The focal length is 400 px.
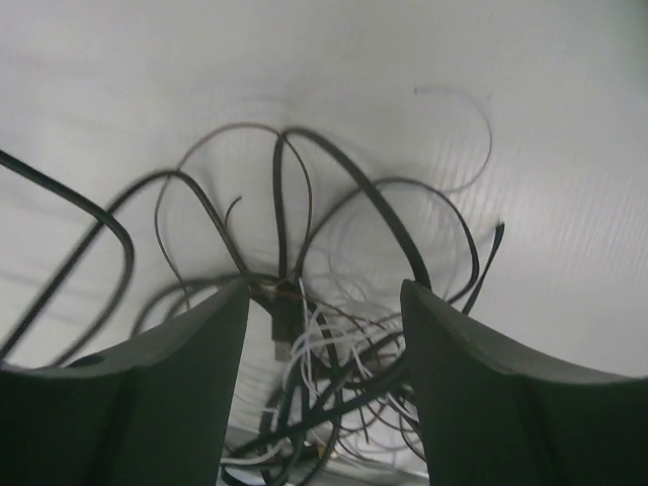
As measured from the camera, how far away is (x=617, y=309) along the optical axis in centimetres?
26.5

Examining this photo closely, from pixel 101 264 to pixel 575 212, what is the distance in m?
0.336

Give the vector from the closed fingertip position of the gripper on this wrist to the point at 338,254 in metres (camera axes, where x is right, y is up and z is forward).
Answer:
(0.008, 0.009, 0.127)

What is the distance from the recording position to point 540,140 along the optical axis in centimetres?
25.6

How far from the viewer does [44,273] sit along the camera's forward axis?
0.303 metres

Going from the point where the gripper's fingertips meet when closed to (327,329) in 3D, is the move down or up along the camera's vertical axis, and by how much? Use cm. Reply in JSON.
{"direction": "down", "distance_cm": 4.4}

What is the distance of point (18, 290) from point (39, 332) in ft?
0.122

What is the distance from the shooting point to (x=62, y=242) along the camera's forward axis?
297mm

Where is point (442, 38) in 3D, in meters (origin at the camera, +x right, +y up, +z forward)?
(0.072, 0.129, 0.253)

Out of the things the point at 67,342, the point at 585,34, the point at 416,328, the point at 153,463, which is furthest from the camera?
the point at 67,342

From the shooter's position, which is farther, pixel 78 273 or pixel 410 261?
pixel 78 273

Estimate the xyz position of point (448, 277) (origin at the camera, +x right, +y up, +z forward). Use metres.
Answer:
(0.081, -0.024, 0.271)

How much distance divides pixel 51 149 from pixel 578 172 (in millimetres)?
366

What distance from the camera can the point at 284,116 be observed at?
0.879 feet

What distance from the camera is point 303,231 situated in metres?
0.277

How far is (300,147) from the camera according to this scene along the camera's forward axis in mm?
270

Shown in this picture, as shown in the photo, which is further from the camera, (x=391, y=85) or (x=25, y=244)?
(x=25, y=244)

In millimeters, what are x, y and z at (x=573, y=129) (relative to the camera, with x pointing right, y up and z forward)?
(156, 72, 254)

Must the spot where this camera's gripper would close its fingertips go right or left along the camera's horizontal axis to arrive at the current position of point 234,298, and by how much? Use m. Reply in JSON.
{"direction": "left", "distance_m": 0.030}

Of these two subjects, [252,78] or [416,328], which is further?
[252,78]

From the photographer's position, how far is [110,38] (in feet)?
0.891

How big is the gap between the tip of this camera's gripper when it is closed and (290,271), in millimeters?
133

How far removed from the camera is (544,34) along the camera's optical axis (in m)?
0.248

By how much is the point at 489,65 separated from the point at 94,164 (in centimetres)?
27.9

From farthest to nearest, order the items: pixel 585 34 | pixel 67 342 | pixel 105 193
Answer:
pixel 67 342, pixel 105 193, pixel 585 34

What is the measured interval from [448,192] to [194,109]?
7.13 inches

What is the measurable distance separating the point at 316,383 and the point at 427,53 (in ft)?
0.781
